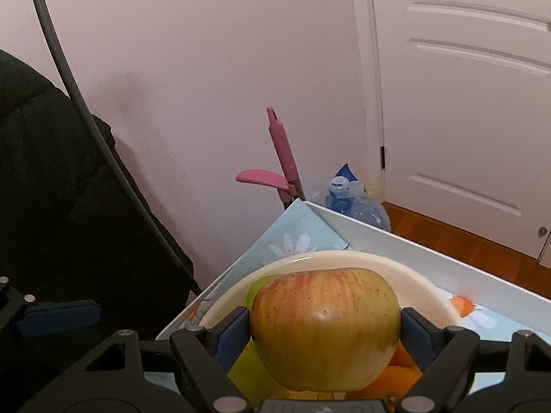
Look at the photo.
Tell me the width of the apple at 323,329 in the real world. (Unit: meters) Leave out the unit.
0.059
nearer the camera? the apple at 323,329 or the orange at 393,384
apple
